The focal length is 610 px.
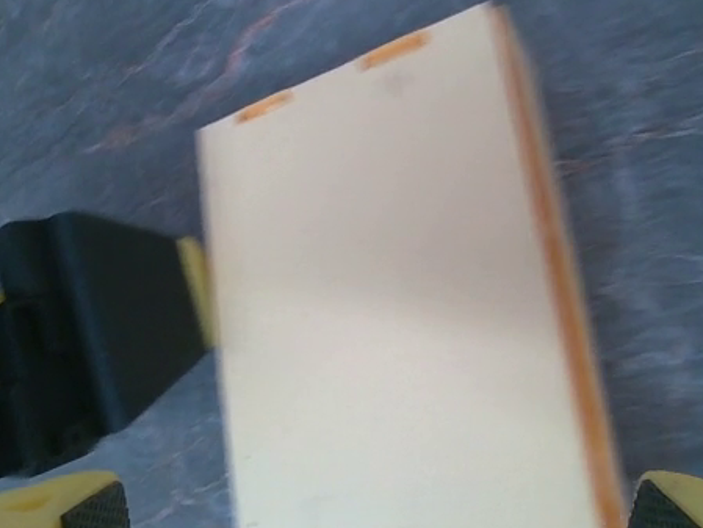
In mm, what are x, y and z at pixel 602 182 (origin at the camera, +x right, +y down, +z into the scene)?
(73, -24, 174)

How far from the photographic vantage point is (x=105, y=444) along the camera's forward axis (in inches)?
10.75

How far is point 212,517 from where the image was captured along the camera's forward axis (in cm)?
23.8

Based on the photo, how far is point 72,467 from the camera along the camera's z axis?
283 mm

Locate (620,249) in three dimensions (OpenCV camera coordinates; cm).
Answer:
(7.6, -0.4, 17.0)

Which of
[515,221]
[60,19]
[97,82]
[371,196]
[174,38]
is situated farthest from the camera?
[60,19]

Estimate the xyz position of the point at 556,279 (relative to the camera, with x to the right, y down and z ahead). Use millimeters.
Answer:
(48, 4, 140)

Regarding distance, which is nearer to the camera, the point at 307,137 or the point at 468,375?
the point at 468,375

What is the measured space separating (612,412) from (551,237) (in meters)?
0.06

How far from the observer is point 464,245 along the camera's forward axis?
0.15 metres

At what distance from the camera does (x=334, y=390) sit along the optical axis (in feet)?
0.54

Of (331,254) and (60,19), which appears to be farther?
(60,19)

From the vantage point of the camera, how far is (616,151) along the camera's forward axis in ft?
0.57

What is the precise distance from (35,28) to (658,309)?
336mm

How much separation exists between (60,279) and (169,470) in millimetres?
119

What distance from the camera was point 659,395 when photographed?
0.16 meters

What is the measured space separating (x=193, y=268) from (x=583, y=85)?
0.428ft

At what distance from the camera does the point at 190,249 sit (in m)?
0.19

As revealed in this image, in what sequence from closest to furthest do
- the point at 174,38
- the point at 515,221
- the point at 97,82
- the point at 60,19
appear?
the point at 515,221, the point at 174,38, the point at 97,82, the point at 60,19

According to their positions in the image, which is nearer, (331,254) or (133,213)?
(331,254)

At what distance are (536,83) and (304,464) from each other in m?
0.13

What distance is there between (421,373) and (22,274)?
0.10 metres

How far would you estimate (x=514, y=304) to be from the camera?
0.14m
